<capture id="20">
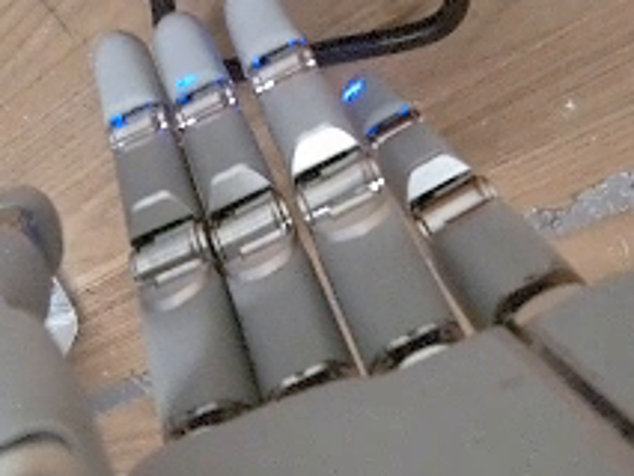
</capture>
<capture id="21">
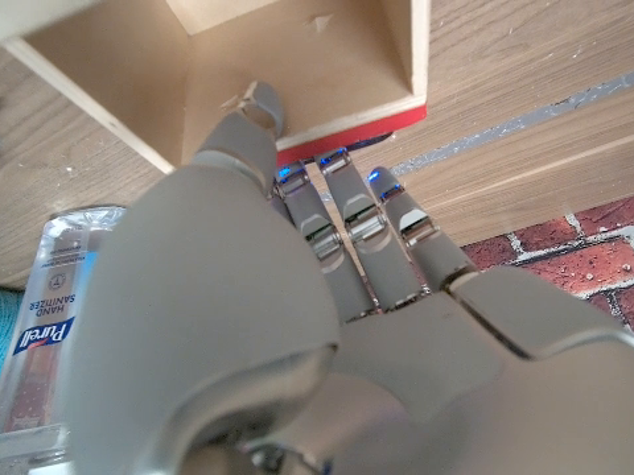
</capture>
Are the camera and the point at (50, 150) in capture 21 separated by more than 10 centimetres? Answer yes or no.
yes

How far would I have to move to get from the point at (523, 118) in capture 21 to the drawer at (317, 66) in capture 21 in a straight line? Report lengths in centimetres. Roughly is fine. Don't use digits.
twenty-four centimetres

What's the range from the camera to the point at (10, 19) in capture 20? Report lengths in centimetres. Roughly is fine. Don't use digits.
twenty-seven centimetres

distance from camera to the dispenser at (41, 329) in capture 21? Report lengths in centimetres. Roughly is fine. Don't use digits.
twenty-five centimetres

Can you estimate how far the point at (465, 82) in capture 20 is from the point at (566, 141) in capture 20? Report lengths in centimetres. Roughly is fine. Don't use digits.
five centimetres

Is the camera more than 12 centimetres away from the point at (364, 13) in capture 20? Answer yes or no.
yes

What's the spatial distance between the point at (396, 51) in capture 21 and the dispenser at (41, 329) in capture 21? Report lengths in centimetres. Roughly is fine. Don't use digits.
thirty-two centimetres

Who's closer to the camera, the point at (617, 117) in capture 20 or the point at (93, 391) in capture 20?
the point at (617, 117) in capture 20

